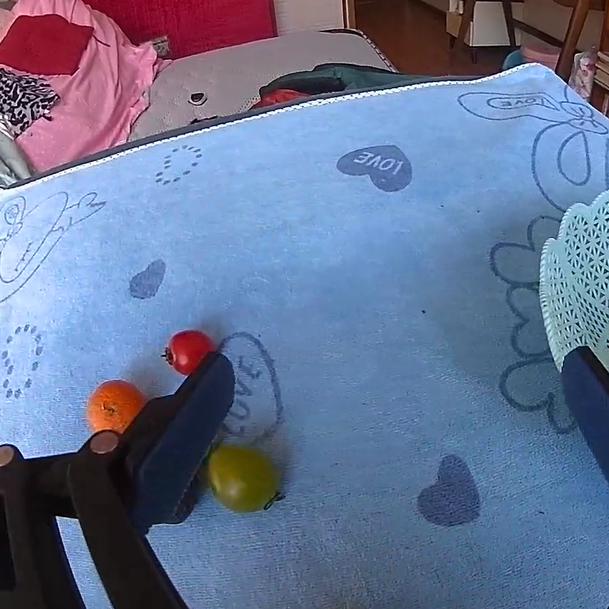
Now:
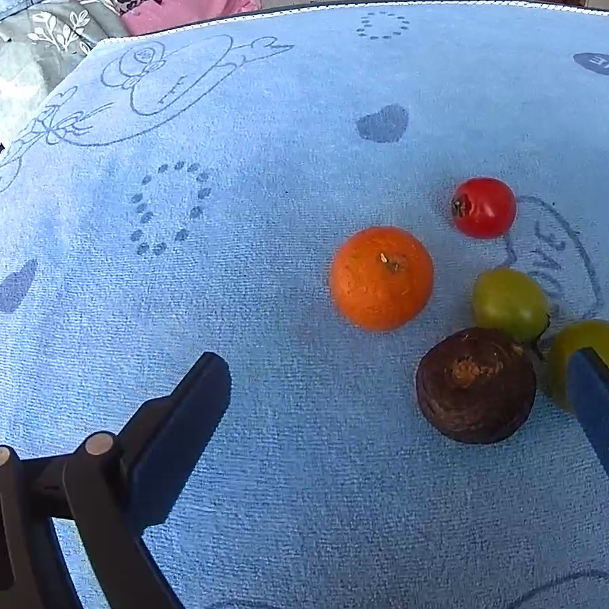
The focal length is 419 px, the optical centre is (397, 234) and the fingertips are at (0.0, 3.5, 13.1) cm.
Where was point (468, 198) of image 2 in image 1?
[170, 351]
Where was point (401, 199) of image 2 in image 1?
[149, 347]
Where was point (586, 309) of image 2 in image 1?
[265, 428]
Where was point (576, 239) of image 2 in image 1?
[271, 366]
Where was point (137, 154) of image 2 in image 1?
[3, 318]
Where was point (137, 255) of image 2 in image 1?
[7, 398]
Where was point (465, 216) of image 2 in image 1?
[172, 363]
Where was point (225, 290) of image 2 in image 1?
[49, 422]
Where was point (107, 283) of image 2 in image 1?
out of view
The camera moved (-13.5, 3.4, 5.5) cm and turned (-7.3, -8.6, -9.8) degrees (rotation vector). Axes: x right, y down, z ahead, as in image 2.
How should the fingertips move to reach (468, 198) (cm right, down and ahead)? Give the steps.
In image 1: (170, 351)
Lens distortion: too large to triangulate
Depth by eye: about 17.9 cm
Right of the camera = (x - centre x) * depth / focal length = (468 - 397) * 17.9 / 419 = 3.0 cm
Down from the camera = (y - centre y) * depth / focal length = (198 - 234) * 17.9 / 419 = -1.5 cm
Offset = (right, down, depth) - fingertips = (3.0, -1.5, 17.9) - (0.0, 3.5, 13.1) = (3.0, -5.0, 4.8) cm
Between the fingers? no
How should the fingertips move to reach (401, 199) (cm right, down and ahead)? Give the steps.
In image 1: (149, 347)
Lens distortion: too large to triangulate
Depth by eye: about 20.4 cm
Right of the camera = (x - centre x) * depth / focal length = (401 - 397) * 20.4 / 419 = 0.2 cm
Down from the camera = (y - centre y) * depth / focal length = (199 - 234) * 20.4 / 419 = -1.7 cm
Offset = (right, down, depth) - fingertips = (0.2, -1.7, 20.4) - (0.0, 3.5, 13.1) = (0.2, -5.2, 7.3) cm
Between the fingers? no
